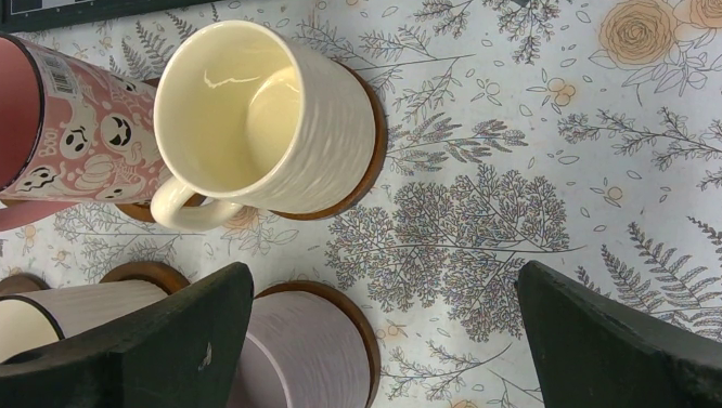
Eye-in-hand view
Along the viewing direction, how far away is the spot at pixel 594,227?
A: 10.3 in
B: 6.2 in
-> A
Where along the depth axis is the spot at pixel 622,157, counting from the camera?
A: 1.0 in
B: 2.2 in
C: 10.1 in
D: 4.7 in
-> C
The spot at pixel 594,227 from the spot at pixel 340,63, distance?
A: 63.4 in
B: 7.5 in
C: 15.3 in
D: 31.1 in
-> B
